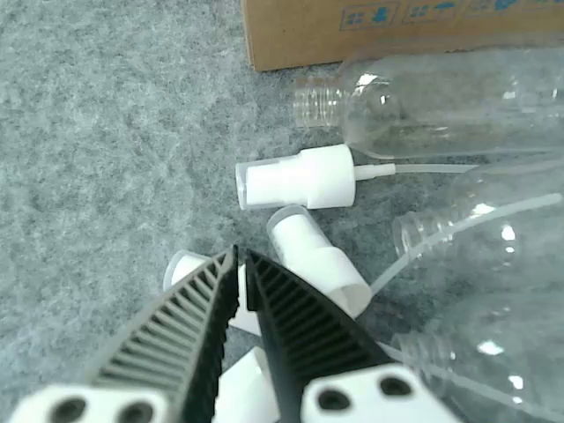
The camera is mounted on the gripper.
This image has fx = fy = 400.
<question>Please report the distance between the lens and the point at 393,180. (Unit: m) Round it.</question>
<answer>0.14</answer>
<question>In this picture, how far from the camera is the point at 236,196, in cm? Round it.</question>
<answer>15</answer>
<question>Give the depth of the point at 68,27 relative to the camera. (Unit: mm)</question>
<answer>168</answer>
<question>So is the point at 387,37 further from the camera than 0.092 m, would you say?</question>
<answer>Yes.</answer>
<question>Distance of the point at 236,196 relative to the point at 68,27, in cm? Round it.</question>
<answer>10</answer>
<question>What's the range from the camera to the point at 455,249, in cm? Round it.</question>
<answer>14</answer>
